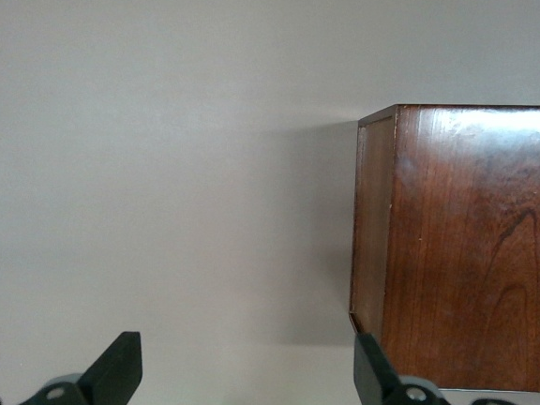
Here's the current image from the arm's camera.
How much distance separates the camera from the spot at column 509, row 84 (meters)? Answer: around 0.592 m
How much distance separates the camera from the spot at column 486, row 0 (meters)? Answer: around 0.577 m
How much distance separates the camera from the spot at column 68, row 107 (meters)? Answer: around 0.624 m
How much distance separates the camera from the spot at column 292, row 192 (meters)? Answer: around 0.628 m
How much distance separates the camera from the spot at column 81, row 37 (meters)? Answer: around 0.608 m
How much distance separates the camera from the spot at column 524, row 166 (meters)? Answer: around 0.402 m
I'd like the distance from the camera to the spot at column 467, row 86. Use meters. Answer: around 0.595 m
